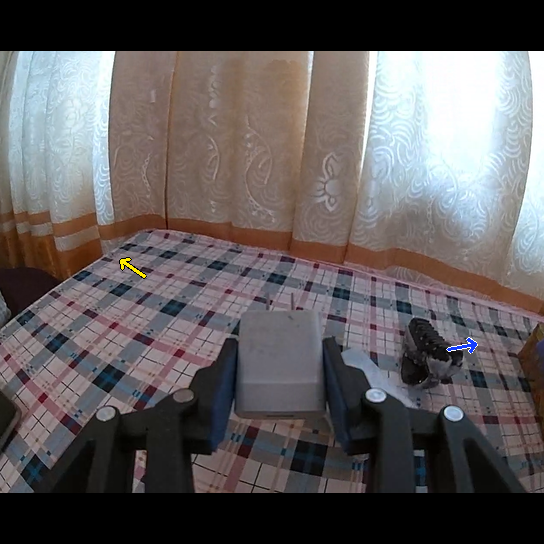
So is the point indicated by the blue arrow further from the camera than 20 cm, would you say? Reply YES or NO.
YES
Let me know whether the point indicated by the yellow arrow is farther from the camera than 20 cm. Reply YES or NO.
YES
